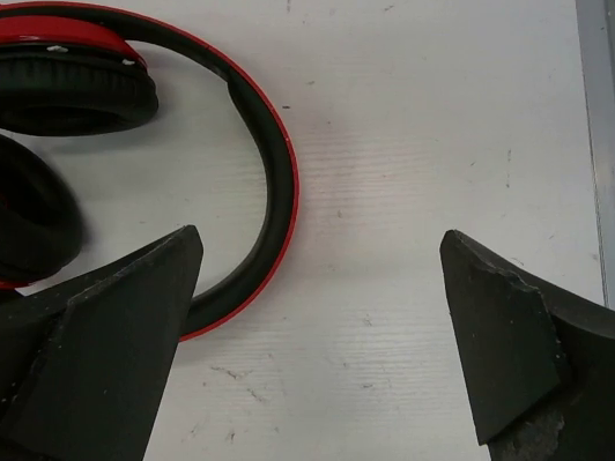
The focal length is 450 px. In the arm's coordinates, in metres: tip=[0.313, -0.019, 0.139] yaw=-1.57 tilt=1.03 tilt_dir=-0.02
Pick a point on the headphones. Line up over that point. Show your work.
Headphones: at (54, 67)
Going straight down, the gripper lands at: (323, 246)
Error right in the picture ≈ -0.120 m
Error up in the picture ≈ 0.077 m
Picture right, in the arm's axes = (cos(yaw), sin(yaw)) = (cos(-1.57), sin(-1.57)) = (0.001, -1.000)
Picture up, in the arm's axes = (-sin(yaw), cos(yaw)) = (1.000, 0.001)
Move = error right × picture right + error up × picture up = -0.120 × (0.001, -1.000) + 0.077 × (1.000, 0.001) = (0.077, 0.120) m
New position = tip + move = (0.313, -0.019) + (0.077, 0.120) = (0.390, 0.101) m
Length of the move = √(0.077² + 0.120²) = 0.143 m
Lined up before moving (within 0.02 m)? 0.143 ≥ 0.02, so no
